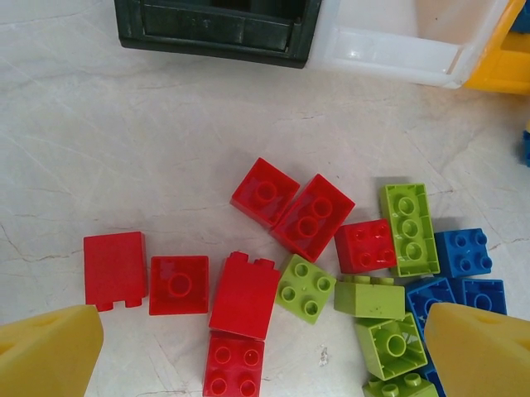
Does the end effector have to travel left to line up with the white open-topped rectangular plastic bin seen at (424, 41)? Return a boolean.
False
Measure the sideways offset of the smooth-sided red lego seen at (114, 256) from the jaws.
8.3cm left.
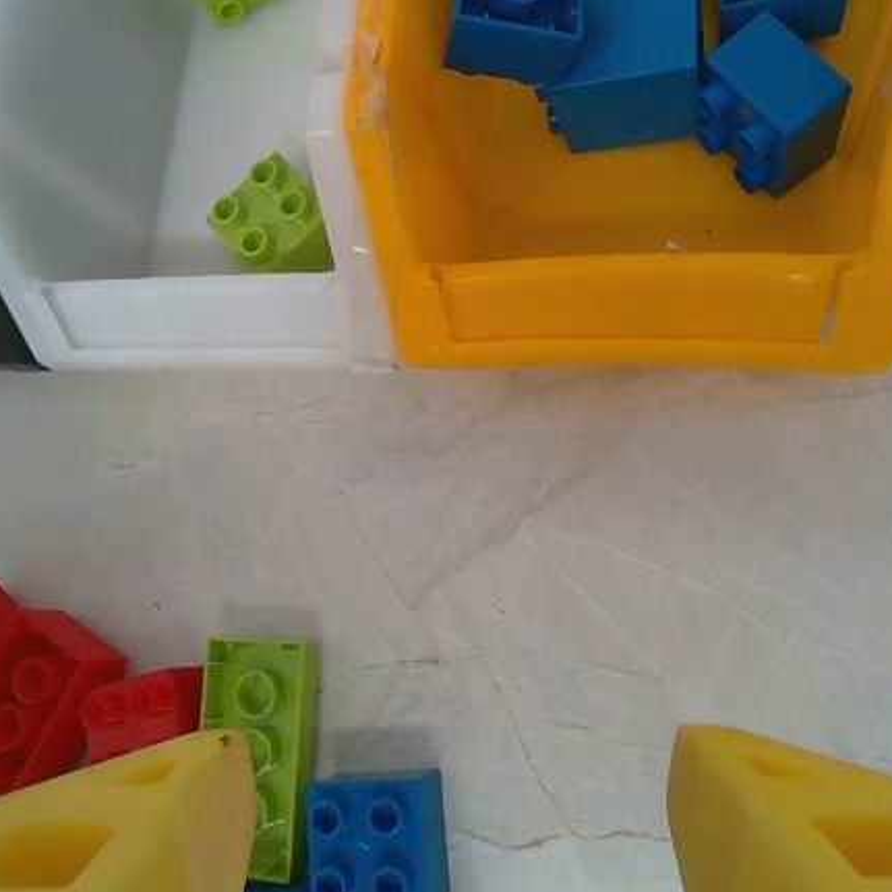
Does the end effector have to travel left to line up with the green brick seen at (259, 684)? Return a boolean.
True
Measure the sideways offset of the orange-yellow bin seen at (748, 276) from the jaws.
6.5cm right.
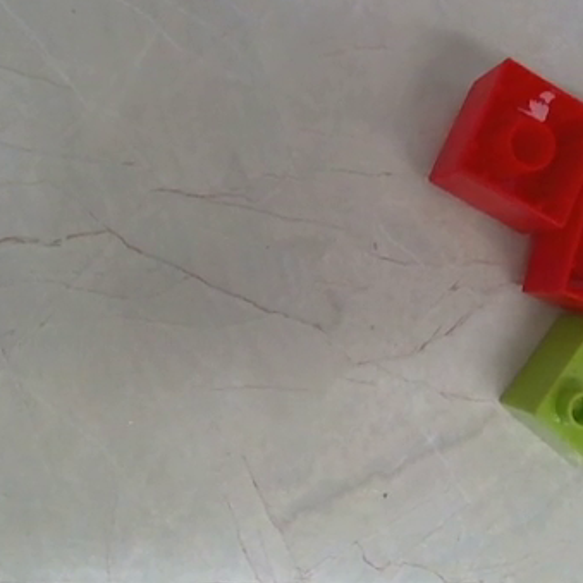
Does the end effector have to travel left to line up with the red lego seen at (521, 147)? Return a boolean.
False
